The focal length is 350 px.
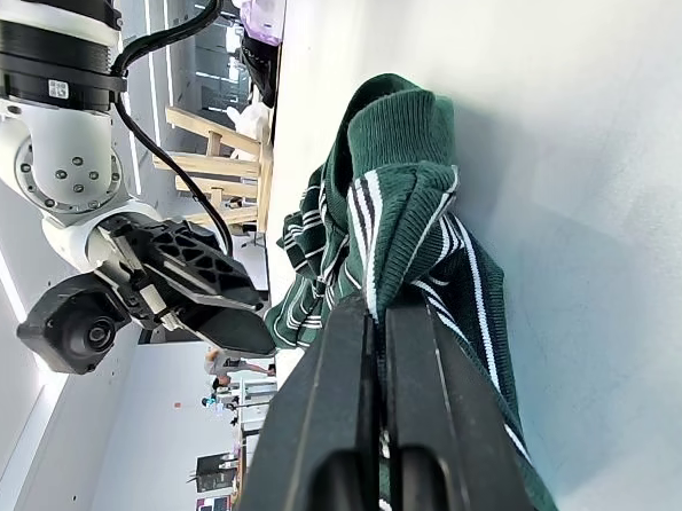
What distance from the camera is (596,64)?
0.087 metres

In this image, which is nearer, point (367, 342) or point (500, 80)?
point (367, 342)

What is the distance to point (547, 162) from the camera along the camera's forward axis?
0.100 m

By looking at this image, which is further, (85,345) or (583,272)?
(85,345)

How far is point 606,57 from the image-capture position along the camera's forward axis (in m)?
0.085

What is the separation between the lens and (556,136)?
0.097 meters

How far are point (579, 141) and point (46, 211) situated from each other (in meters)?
0.285

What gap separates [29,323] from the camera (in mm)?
207

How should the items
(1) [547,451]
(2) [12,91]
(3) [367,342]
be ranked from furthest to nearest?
(2) [12,91]
(1) [547,451]
(3) [367,342]

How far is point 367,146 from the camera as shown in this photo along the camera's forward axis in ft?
0.377

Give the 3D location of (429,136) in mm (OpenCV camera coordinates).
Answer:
(28, -38, 111)

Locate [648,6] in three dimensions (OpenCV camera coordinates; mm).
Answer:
(70, -57, 77)

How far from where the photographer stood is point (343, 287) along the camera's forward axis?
0.117 metres

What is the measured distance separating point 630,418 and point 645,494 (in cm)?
1.7

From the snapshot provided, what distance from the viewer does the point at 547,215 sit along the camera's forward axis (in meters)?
0.099

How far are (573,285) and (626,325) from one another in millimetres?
16

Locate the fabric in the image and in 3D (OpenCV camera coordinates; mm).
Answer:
(397,211), at (14, -11, 84)

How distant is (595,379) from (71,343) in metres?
0.260
